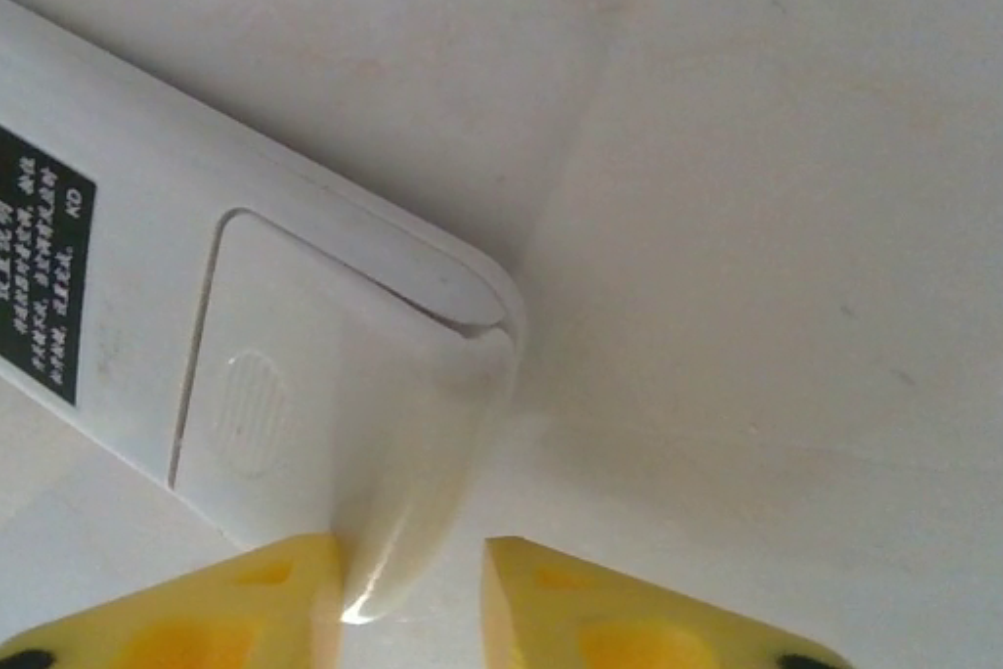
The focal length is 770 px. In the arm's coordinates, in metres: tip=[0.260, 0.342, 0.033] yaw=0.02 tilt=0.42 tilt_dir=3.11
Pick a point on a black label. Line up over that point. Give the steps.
Black label: pixel (40, 198)
Spot straight below the gripper: (413, 572)
Gap right in the image: about -0.050 m
Gap up in the image: about 0.042 m
Image right, in the arm's axes = (cos(yaw), sin(yaw)) = (cos(0.02), sin(0.02)) = (1.000, 0.020)
Image up, in the arm's axes = (-sin(yaw), cos(yaw)) = (-0.020, 1.000)
Move = gap right * image right + gap up * image up = -0.050 * (1.000, 0.020) + 0.042 * (-0.020, 1.000) = (-0.051, 0.041) m
New position = tip + move = (0.260, 0.342) + (-0.051, 0.041) = (0.209, 0.383) m
Length of the move = sqrt((-0.051)^2 + 0.041^2) = 0.065 m
Lined up before the move (within 0.02 m)? 0.065 >= 0.02, so no
